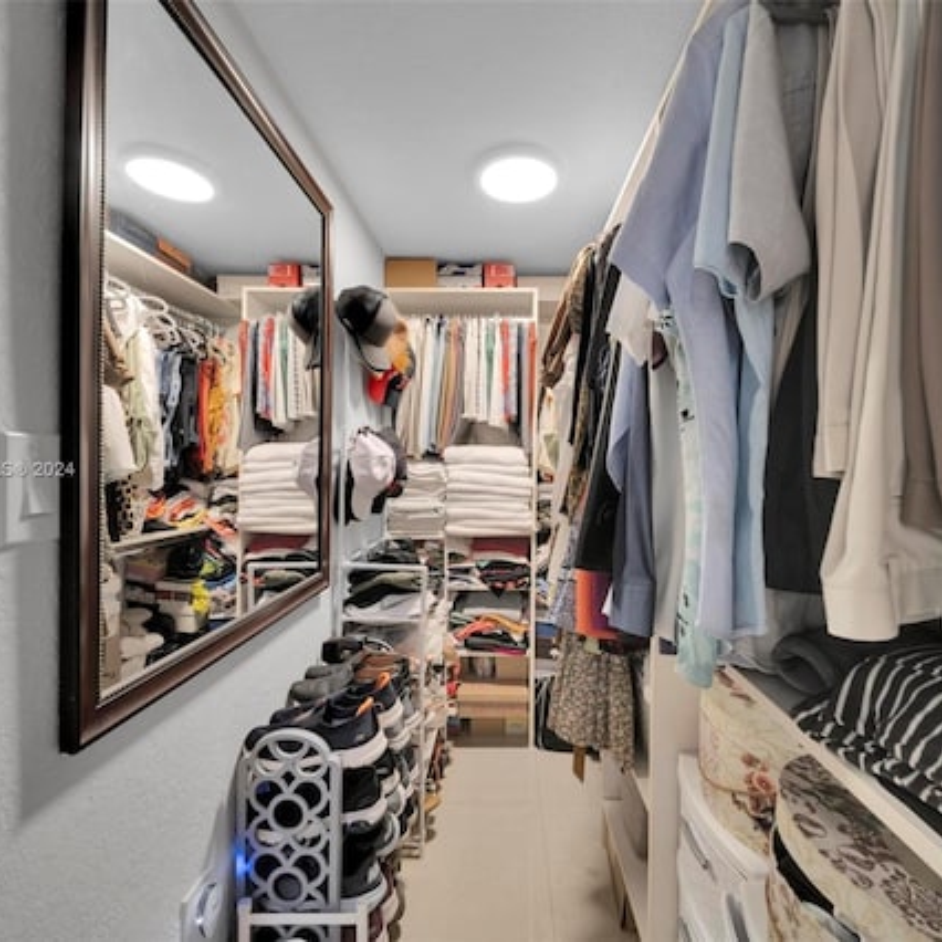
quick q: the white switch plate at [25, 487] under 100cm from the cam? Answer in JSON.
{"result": true}
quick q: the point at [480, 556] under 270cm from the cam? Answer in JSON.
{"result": true}
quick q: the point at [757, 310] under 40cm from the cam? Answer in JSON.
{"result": false}
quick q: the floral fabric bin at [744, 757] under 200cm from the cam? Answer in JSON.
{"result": true}
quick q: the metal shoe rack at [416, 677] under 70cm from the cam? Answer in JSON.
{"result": false}
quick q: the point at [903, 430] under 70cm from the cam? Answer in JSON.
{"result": true}
